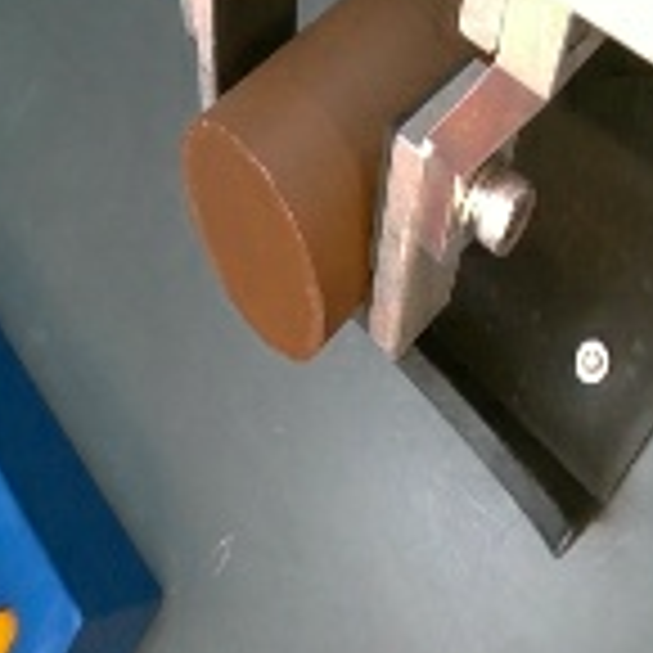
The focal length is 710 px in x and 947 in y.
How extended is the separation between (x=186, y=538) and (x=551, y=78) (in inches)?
9.06

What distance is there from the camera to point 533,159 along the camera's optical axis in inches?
9.38

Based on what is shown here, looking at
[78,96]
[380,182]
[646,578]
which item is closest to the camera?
[380,182]

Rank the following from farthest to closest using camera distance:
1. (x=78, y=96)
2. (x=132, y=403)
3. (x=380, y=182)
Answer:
(x=78, y=96), (x=132, y=403), (x=380, y=182)

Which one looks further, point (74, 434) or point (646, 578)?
point (74, 434)

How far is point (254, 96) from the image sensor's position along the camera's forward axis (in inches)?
5.36

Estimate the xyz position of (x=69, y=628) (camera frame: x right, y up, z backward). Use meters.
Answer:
(-0.096, -0.085, -0.254)

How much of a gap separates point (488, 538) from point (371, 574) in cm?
4.4

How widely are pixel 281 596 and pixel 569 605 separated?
10.6cm

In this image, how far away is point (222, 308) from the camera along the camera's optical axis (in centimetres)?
29.6

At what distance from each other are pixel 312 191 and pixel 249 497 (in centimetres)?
17.0

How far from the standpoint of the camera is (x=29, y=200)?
0.35 m

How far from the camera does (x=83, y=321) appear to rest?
33.0cm

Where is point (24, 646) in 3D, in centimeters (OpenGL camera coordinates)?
(-11.8, -9.4, -26.3)

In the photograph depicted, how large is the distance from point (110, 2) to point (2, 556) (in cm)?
20.0

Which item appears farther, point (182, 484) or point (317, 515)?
point (182, 484)

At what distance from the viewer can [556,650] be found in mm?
229

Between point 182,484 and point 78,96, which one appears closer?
point 182,484

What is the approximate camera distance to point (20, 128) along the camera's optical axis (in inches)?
14.15

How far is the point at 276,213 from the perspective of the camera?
0.13 m

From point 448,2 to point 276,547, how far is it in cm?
17.4

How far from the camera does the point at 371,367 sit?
0.868 ft

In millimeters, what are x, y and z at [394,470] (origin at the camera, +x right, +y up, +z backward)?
(24, -39, -257)
